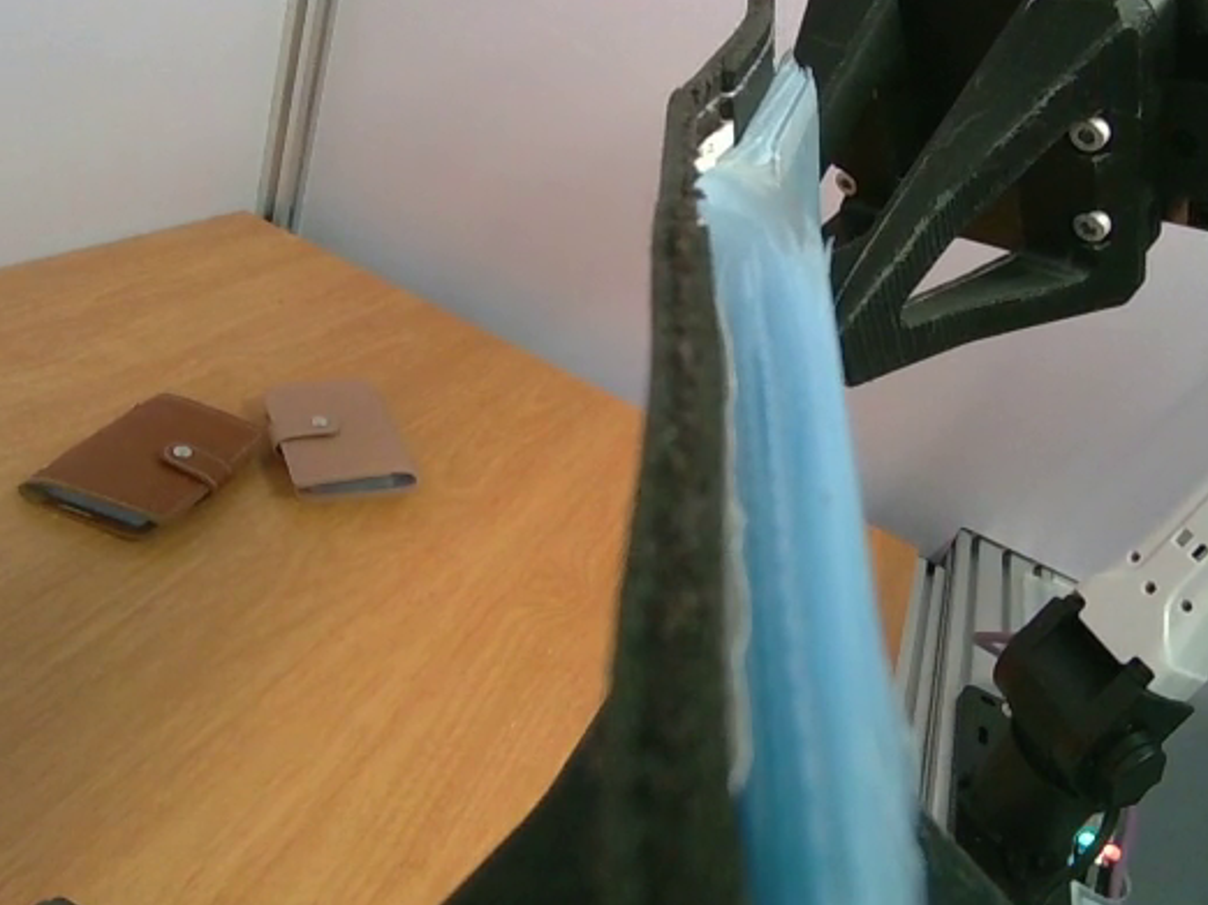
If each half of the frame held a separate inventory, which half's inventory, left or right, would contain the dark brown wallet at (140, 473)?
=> Left
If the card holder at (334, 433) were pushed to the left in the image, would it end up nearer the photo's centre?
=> No
